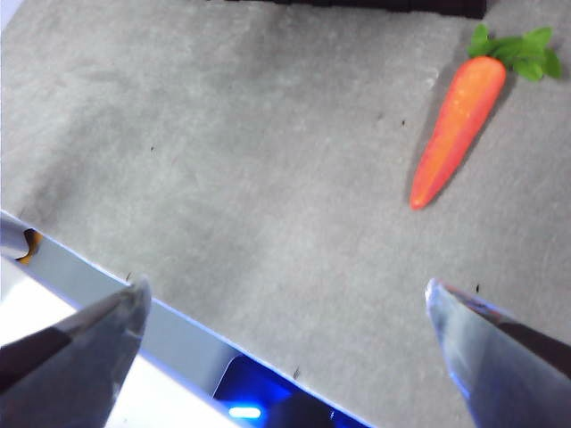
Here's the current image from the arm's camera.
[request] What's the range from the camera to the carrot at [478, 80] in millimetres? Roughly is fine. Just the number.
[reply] 329
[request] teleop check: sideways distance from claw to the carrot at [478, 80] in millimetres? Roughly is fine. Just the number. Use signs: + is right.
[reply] 152
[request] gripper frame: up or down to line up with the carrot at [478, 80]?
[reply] up
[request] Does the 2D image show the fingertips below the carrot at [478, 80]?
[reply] yes
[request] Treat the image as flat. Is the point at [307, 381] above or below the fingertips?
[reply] below
